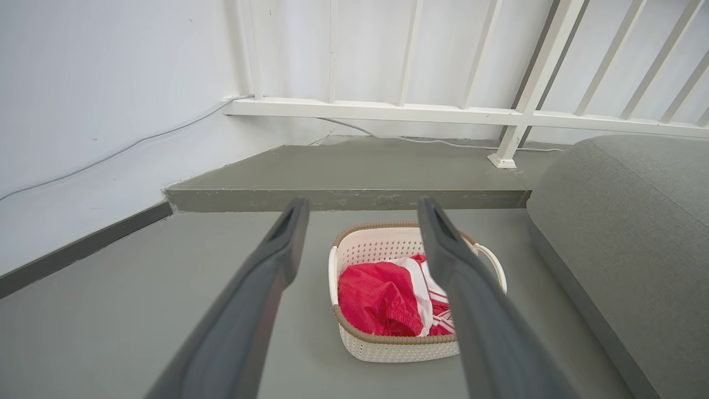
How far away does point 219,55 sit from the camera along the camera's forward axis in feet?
2.014

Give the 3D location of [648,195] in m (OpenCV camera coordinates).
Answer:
(0.469, 0.009, 0.403)

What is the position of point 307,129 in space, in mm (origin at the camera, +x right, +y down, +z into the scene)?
(-162, -213, 945)

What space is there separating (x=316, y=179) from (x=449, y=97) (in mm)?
605

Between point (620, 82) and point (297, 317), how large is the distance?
119.4cm

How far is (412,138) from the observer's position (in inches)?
39.73

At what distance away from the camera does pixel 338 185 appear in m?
0.739

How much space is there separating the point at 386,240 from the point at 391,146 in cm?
47.2

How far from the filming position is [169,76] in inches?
21.84

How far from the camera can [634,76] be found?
826 mm

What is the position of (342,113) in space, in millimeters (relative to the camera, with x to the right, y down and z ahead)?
(-29, -205, 727)

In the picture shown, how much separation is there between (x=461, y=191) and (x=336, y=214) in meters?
0.358

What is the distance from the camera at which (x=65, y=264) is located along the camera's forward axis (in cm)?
55.3

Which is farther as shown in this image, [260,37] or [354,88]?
[354,88]

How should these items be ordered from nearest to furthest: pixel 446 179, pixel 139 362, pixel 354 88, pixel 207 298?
pixel 139 362 < pixel 207 298 < pixel 446 179 < pixel 354 88

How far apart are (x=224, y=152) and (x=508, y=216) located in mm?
835

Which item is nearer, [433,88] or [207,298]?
[207,298]

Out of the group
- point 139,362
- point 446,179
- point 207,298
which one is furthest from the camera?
point 446,179

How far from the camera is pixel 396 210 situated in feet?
2.555

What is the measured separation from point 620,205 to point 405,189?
43.8cm

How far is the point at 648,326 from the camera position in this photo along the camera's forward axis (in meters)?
0.369

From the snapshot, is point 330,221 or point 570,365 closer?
point 570,365

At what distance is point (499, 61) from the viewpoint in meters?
0.925
